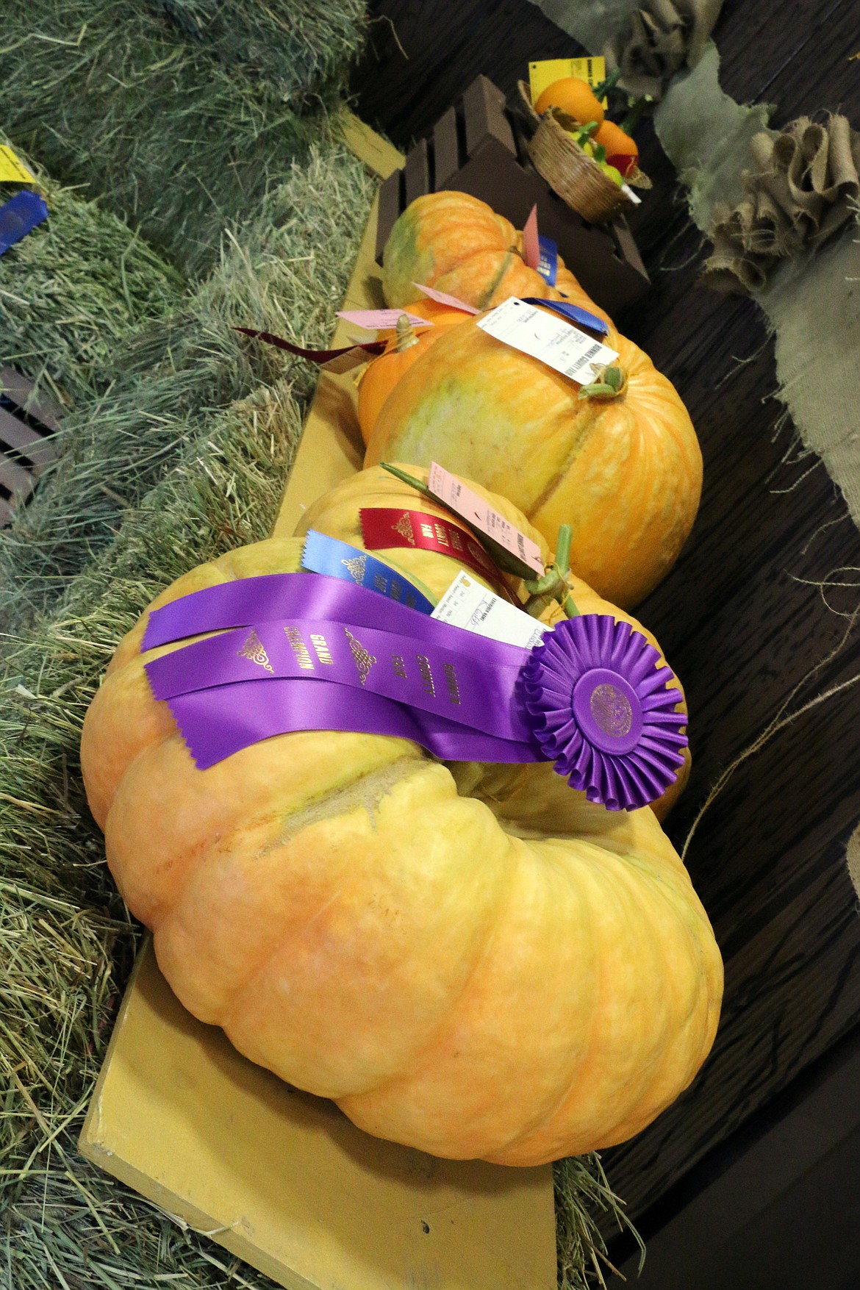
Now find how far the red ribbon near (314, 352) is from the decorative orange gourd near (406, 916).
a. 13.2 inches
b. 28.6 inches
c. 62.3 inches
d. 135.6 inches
b
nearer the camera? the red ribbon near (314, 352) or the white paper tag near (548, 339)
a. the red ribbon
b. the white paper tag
b
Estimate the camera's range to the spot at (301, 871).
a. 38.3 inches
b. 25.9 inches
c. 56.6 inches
b
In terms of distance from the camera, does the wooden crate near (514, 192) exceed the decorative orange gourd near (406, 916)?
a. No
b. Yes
b
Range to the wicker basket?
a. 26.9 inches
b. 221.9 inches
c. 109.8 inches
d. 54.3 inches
d
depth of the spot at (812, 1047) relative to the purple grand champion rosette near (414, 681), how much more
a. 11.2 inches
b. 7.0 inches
b
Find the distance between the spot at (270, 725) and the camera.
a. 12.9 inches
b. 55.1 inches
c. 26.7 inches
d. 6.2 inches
c
